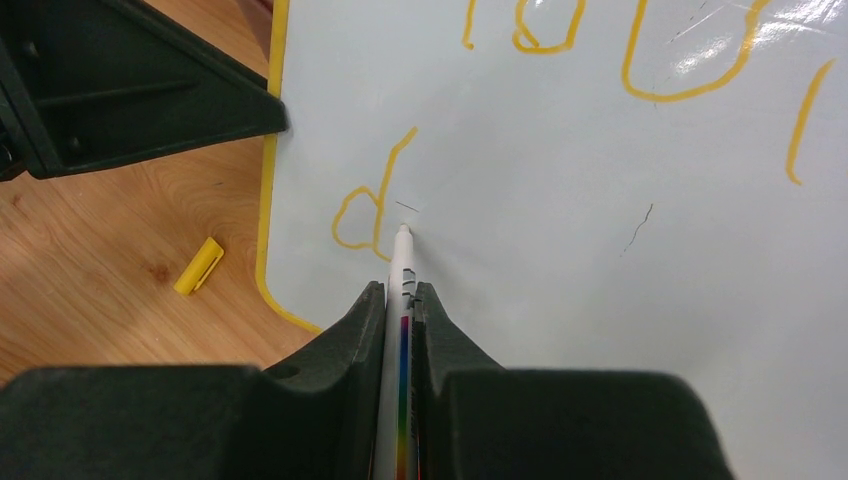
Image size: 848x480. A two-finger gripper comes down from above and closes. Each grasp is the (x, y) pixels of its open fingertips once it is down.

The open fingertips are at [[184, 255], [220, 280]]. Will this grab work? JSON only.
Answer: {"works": true}

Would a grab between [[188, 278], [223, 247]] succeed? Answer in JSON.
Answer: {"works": false, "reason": "finger_hits_object"}

